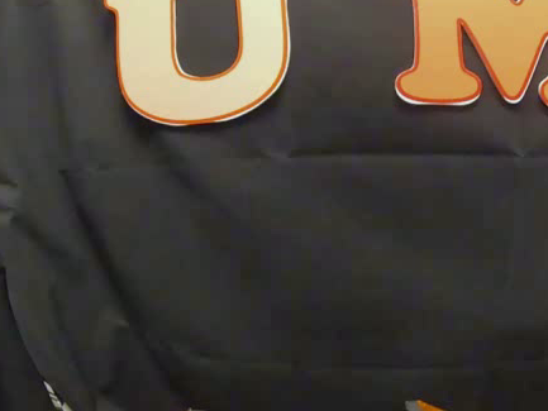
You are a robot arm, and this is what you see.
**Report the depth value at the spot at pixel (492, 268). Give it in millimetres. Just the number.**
573

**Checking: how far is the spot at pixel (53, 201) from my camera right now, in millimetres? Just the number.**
695

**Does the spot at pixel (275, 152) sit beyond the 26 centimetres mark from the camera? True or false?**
true

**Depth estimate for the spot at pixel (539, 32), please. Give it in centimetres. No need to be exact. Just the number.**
48

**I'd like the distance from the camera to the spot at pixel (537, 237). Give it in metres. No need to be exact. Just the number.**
0.55

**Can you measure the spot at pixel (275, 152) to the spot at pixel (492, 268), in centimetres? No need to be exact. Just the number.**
39

